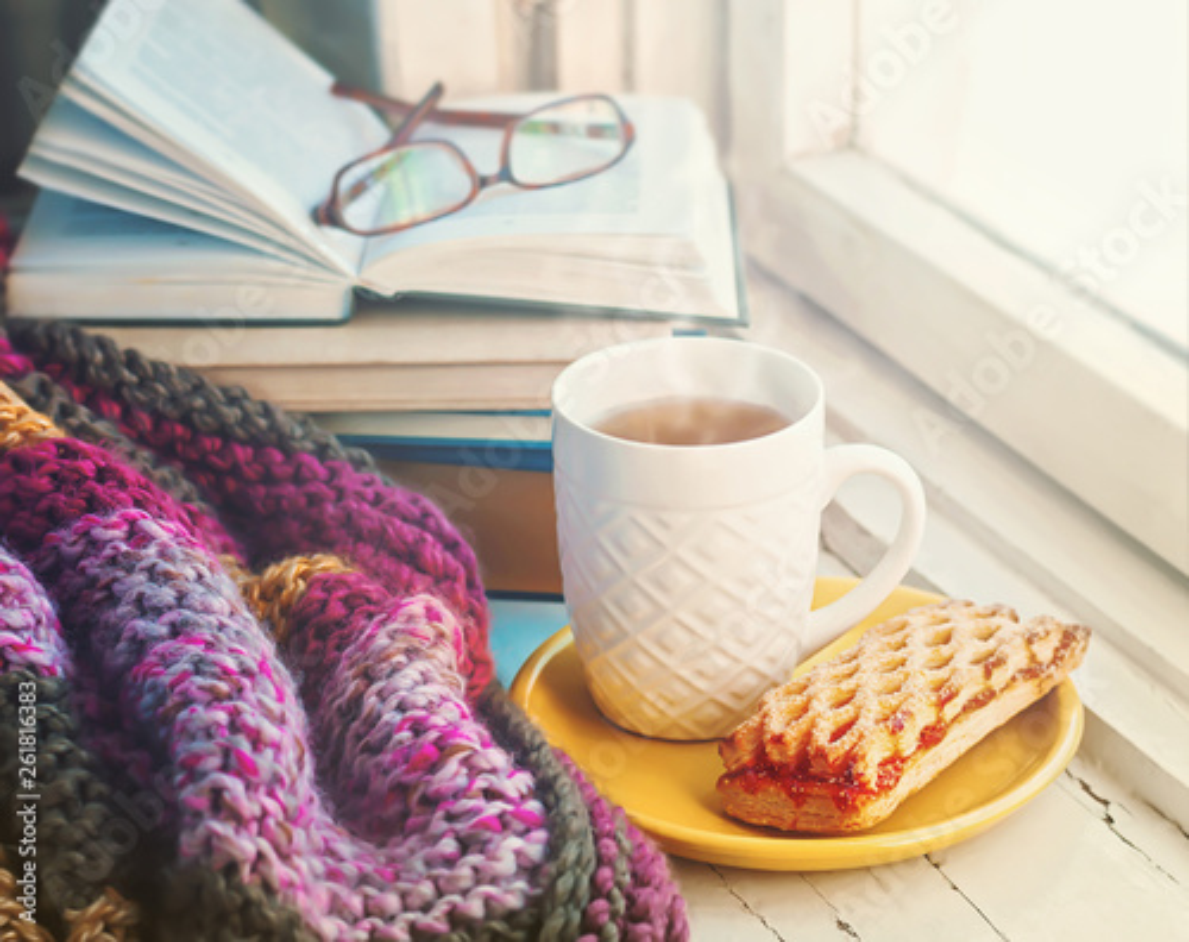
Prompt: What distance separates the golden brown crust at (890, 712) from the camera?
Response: That's 59.7 centimeters.

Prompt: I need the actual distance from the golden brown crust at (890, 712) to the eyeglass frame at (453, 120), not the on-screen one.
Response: It comes to 35.3 centimeters.

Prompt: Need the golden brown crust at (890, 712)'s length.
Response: Probably 11.4 centimeters.

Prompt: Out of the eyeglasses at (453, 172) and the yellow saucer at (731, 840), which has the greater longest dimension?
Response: The bigger one is the yellow saucer.

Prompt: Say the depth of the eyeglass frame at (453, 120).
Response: About 84.3 centimeters from the camera.

